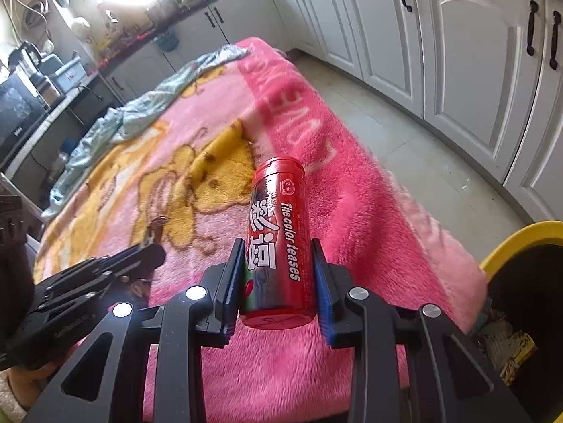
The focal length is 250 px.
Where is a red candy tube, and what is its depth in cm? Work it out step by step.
Pixel: (276, 238)
Edge pixels: (247, 243), (311, 243)
Apparent size = 311 − 247 = 64 px
Real size ≈ 2.8 cm
Depth = focal length × real size ÷ apparent size = 250 × 2.8 ÷ 64 = 10.9 cm
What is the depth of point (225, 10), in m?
1.299
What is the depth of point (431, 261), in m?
0.147
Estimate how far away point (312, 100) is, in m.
0.313
